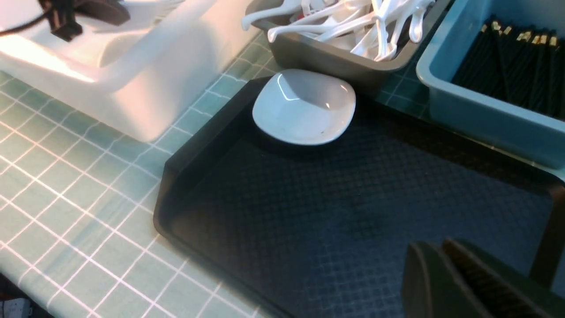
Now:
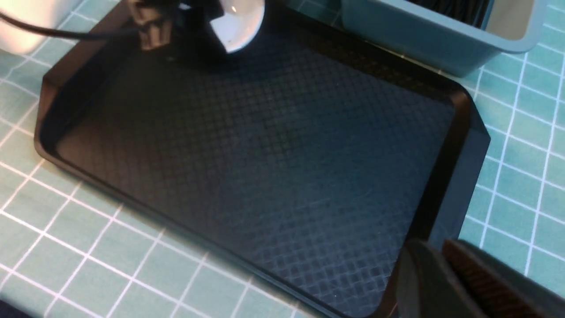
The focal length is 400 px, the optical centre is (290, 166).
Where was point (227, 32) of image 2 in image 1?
[321, 125]
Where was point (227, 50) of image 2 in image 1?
[320, 141]
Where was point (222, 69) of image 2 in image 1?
[315, 157]
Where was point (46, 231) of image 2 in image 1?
[156, 301]
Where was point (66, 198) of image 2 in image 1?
[175, 272]
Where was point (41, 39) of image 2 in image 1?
[164, 129]
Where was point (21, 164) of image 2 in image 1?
[139, 238]
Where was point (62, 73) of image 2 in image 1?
[181, 160]
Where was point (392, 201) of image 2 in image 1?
hidden
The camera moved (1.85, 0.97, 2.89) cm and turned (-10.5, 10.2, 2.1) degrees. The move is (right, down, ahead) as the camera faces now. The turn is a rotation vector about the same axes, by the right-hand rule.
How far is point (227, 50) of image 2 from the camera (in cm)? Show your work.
Match in image 1: (320, 141)
Lens distortion: small
Corrected for the turn = (320, 141) rotated by (10.5, -10.2, -2.1) degrees = (246, 66)
Parallax in x = 246 − 227 = 19 px
Pixels from centre = 246 − 290 = -44 px
Depth = (focal length × move right − pixels from centre × move ahead) / parallax = (400 × 1.85 − (-44) × 2.89) / 19 = (740 − (-127.16)) / 19 = 867.16 / 19 = 45.6 cm
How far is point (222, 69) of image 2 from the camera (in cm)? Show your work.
Match in image 1: (315, 157)
Lens distortion: small
Corrected for the turn = (315, 157) rotated by (10.5, -10.2, -2.1) degrees = (241, 82)
Parallax in x = 241 − 222 = 19 px
Pixels from centre = 241 − 290 = -49 px
Depth = (focal length × move right − pixels from centre × move ahead) / parallax = (400 × 1.85 − (-49) × 2.89) / 19 = (740 − (-141.61)) / 19 = 881.61 / 19 = 46.4 cm
